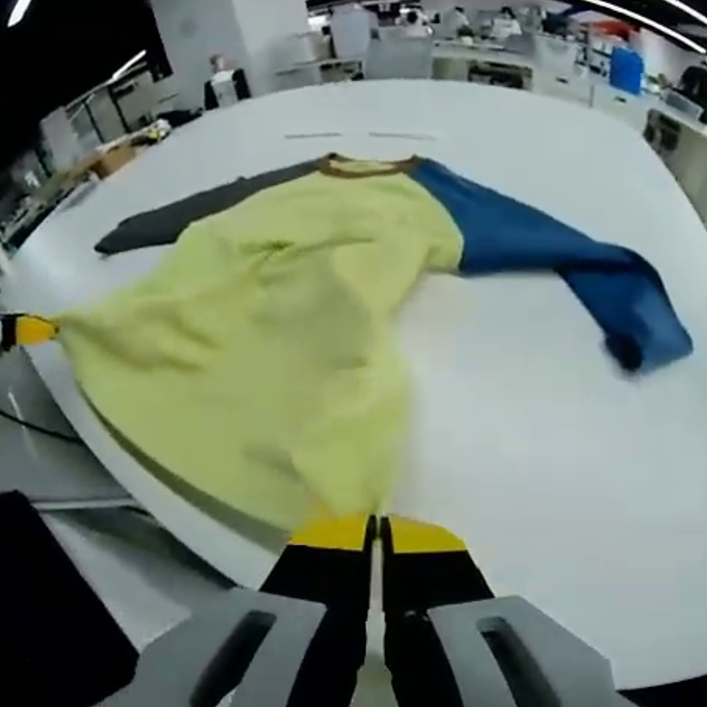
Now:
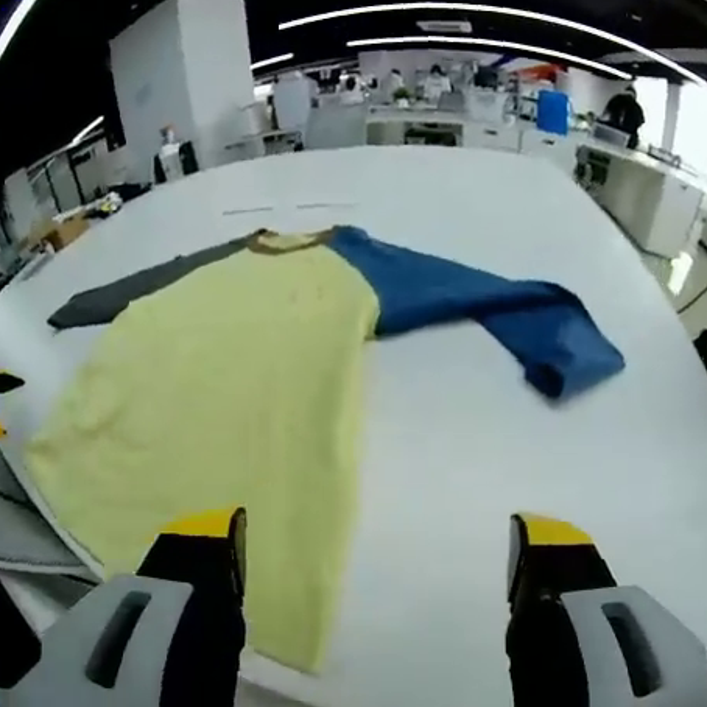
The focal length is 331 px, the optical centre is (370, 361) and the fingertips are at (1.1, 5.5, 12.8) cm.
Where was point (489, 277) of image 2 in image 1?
[573, 233]
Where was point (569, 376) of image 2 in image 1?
[646, 350]
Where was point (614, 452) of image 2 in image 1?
[674, 435]
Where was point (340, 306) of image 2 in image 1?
[421, 236]
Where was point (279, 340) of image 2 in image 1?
[358, 267]
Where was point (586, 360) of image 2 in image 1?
[661, 337]
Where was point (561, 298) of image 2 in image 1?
[641, 268]
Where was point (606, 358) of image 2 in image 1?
[678, 339]
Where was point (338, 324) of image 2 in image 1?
[419, 255]
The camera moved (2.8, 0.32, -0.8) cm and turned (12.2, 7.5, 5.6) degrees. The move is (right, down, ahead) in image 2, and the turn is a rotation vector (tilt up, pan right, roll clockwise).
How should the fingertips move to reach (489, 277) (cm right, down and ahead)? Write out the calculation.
Match in image 1: (573, 233)
Lens distortion: too large to triangulate
Depth ≈ 31.3 cm
Right of the camera ≈ 12.1 cm
Down from the camera ≈ -8.5 cm
From the fingertips = (right, down, depth) − fingertips = (12.1, -8.5, 31.3) − (1.1, 5.5, 12.8) = (11.0, -14.0, 18.5) cm
Would closing now pinch that exact spot? no
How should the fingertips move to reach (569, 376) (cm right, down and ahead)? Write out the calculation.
Match in image 1: (646, 350)
Lens distortion: too large to triangulate
Depth ≈ 20.2 cm
Right of the camera ≈ 13.9 cm
Down from the camera ≈ 1.0 cm
From the fingertips = (right, down, depth) − fingertips = (13.9, 1.0, 20.2) − (1.1, 5.5, 12.8) = (12.8, -4.5, 7.4) cm
Would closing now pinch that exact spot? no
